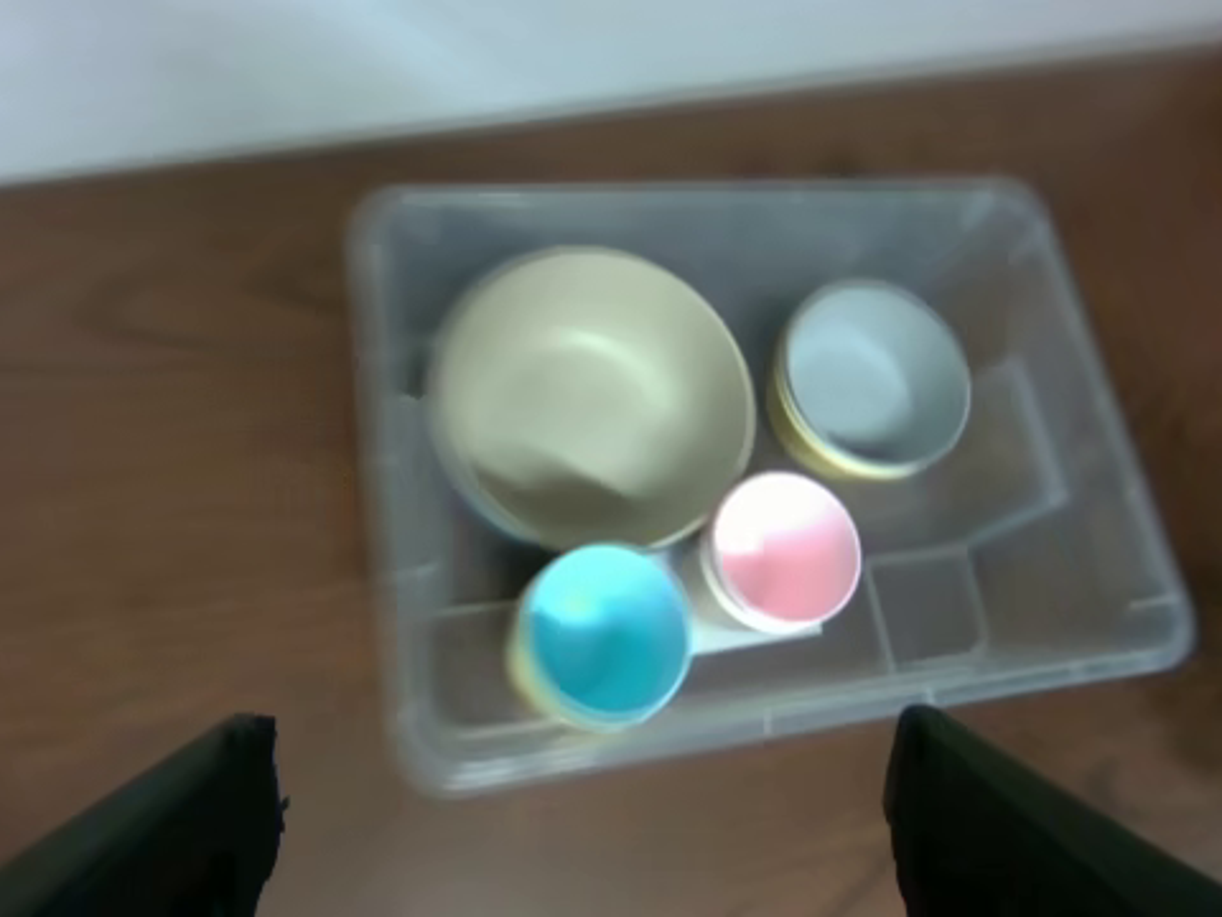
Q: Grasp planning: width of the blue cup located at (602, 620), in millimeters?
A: I'd put it at 81 mm.
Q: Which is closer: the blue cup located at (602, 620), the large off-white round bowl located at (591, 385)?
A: The blue cup.
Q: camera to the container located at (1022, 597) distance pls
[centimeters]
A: Its depth is about 55.9 cm.
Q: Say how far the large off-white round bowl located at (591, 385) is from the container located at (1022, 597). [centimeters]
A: Just about 33.0 cm.
